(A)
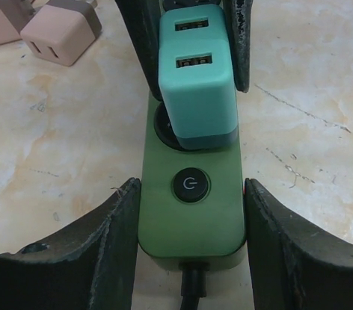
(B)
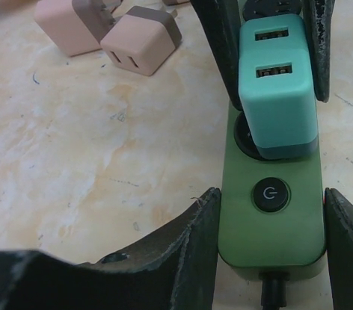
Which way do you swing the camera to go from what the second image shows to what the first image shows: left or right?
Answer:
Right.
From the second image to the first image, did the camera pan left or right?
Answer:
Right.
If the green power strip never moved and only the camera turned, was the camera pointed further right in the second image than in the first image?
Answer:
No.
